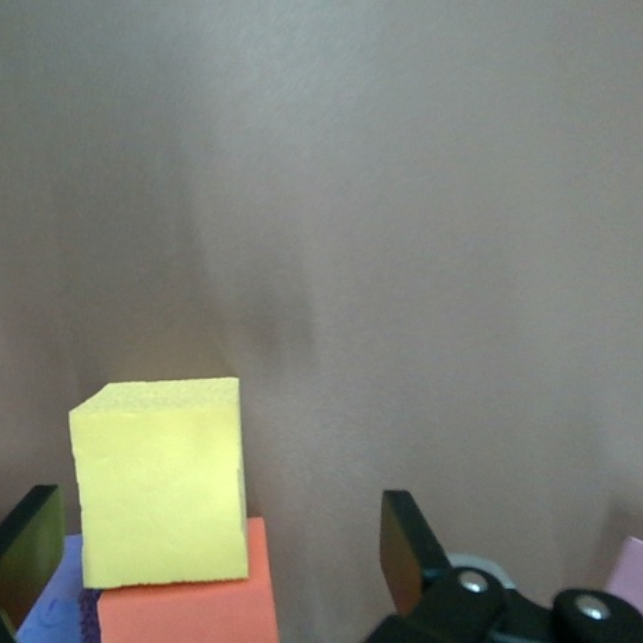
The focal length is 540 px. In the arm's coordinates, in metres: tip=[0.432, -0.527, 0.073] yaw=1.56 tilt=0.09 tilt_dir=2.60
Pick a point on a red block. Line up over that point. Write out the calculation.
Red block: at (232, 611)
Spot straight below the gripper: (223, 515)
Offset right in the picture ≈ 0.002 m
Offset up in the picture ≈ -0.029 m
Picture right, in the arm's axes = (cos(yaw), sin(yaw)) = (cos(1.56), sin(1.56)) = (0.011, 1.000)
Picture up, in the arm's axes = (-sin(yaw), cos(yaw)) = (-1.000, 0.011)
Move = offset right × picture right + offset up × picture up = 0.002 × (0.011, 1.000) + (-0.029) × (-1.000, 0.011) = (0.029, 0.002) m
Target = tip + move = (0.432, -0.527) + (0.029, 0.002) = (0.461, -0.525) m
Length of the move = √(0.029² + 0.002²) = 0.029 m
Lined up before moving (within 0.02 m)? 0.029 ≥ 0.02, so no
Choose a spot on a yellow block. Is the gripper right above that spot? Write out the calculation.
Yellow block: at (158, 457)
Spot straight below the gripper: (223, 515)
Offset right in the picture ≈ -0.019 m
Offset up in the picture ≈ 0.018 m
Picture right, in the arm's axes = (cos(yaw), sin(yaw)) = (cos(1.56), sin(1.56)) = (0.011, 1.000)
Picture up, in the arm's axes = (-sin(yaw), cos(yaw)) = (-1.000, 0.011)
Move = offset right × picture right + offset up × picture up = -0.019 × (0.011, 1.000) + 0.018 × (-1.000, 0.011) = (-0.018, -0.019) m
Target = tip + move = (0.432, -0.527) + (-0.018, -0.019) = (0.414, -0.546) m
Length of the move = √((-0.018)² + (-0.019)²) = 0.026 m
Lined up (within 0.02 m)? 0.026 ≥ 0.02, so no
